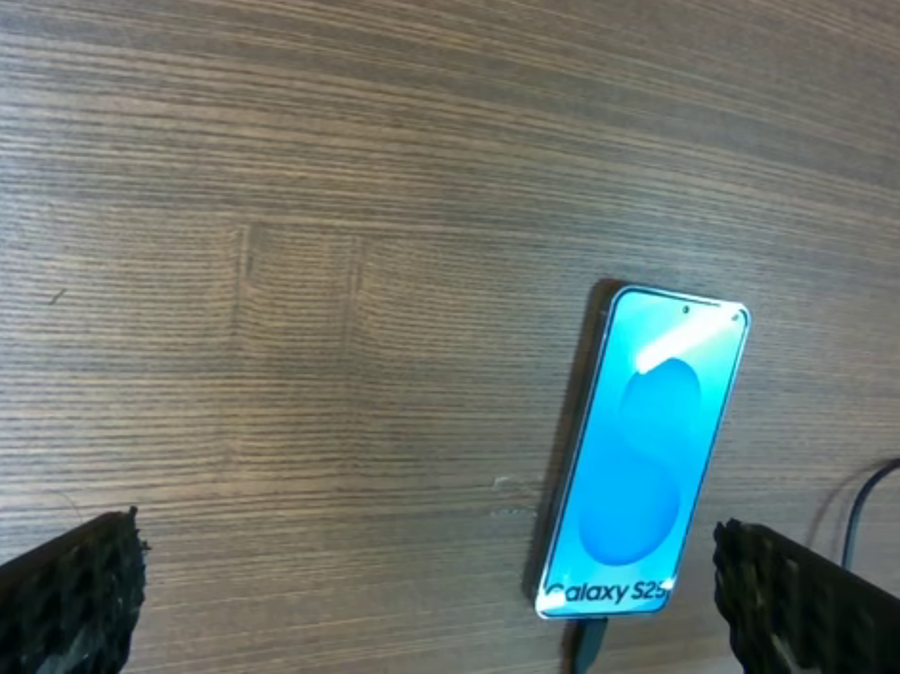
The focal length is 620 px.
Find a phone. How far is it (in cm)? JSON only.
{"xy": [673, 337], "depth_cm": 25.1}
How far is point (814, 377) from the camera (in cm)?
29.6
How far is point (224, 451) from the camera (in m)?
0.208
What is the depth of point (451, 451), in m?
0.238
